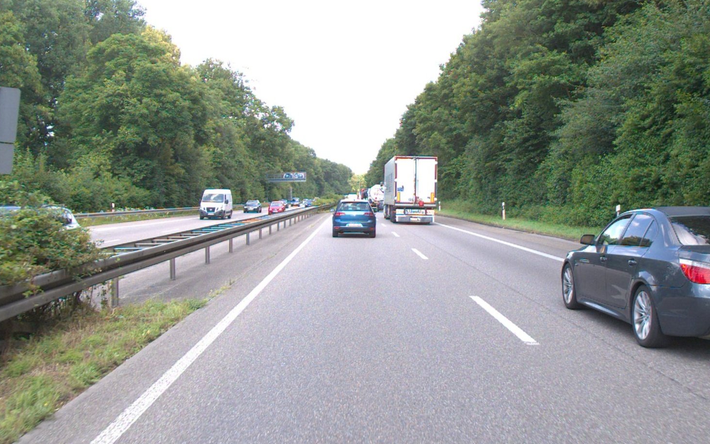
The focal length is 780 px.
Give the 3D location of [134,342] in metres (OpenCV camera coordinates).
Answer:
(-2.26, 1.18, 8.10)

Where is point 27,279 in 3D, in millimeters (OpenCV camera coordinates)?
(-3018, 502, 7295)

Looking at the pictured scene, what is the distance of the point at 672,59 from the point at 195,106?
50280 millimetres

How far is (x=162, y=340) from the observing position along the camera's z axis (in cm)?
842

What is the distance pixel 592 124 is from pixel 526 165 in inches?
737

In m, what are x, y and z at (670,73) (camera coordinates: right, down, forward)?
(11.82, -5.30, 28.93)

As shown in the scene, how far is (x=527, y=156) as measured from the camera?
50.0 m

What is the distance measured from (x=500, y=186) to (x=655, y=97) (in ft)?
87.5

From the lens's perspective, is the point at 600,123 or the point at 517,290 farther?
the point at 600,123

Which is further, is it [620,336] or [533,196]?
[533,196]

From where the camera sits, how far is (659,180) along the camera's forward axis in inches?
1157

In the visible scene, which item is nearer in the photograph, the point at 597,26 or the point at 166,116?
the point at 597,26

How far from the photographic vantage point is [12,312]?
729 centimetres

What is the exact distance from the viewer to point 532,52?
44.5m

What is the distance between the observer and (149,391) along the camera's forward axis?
621 cm

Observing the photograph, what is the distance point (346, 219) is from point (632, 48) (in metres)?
14.1

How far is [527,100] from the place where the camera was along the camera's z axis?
46.0m

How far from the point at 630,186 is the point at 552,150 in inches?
458

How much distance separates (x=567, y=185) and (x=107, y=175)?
1394 inches

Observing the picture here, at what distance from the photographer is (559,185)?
1697 inches

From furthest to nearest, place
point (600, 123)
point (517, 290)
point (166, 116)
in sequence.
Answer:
point (166, 116)
point (600, 123)
point (517, 290)

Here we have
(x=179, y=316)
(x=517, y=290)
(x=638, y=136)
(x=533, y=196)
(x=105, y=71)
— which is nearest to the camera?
(x=179, y=316)

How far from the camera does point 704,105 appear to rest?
2607 cm
